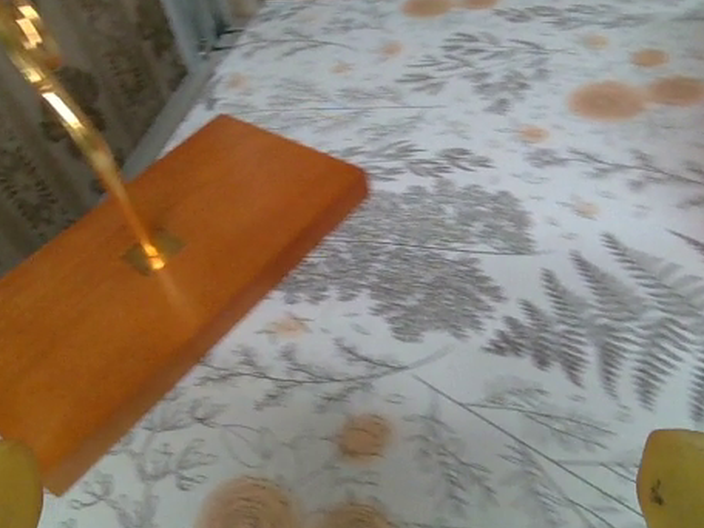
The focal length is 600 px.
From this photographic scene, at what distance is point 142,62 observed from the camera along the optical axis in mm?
495

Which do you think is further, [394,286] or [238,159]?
[238,159]

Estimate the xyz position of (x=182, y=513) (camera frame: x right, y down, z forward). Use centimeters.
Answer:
(-6.6, 9.7, 23.3)

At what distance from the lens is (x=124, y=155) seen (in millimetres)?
480

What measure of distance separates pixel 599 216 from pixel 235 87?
0.892 ft

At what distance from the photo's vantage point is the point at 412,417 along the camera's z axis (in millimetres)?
246

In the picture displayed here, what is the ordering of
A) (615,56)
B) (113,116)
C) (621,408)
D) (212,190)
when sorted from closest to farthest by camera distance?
(621,408) → (212,190) → (615,56) → (113,116)

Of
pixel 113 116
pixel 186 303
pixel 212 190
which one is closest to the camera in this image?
pixel 186 303

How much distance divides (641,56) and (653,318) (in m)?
0.21

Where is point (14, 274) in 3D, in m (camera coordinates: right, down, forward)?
(-0.178, 0.005, 0.308)

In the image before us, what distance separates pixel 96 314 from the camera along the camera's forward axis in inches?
11.26

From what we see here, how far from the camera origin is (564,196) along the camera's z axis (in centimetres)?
31.5

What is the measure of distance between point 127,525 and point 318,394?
0.298 ft

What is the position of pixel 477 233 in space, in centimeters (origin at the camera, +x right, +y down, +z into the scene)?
(6.3, -1.5, 30.7)

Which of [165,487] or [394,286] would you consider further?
[394,286]

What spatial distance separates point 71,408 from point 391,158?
21.6 cm

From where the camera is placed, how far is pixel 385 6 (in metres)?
0.49

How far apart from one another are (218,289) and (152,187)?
3.73 inches

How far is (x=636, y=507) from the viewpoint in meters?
0.21

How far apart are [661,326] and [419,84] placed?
22.5 centimetres

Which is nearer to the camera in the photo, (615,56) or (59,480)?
(59,480)

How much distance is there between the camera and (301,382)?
26.5cm

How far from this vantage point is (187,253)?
0.996ft
